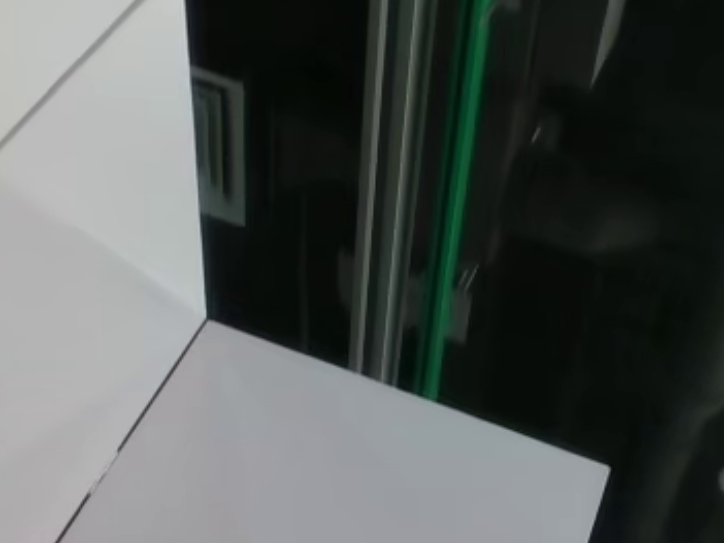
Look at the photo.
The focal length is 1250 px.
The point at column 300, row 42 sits 297 cm from the camera.
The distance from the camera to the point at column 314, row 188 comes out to 334 cm.
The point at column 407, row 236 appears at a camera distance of 319 cm.
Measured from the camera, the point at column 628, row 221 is 322 cm away.
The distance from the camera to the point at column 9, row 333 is 83 cm.
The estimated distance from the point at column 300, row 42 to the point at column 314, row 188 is 50 cm.
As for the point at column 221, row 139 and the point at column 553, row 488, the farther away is the point at column 221, row 139.
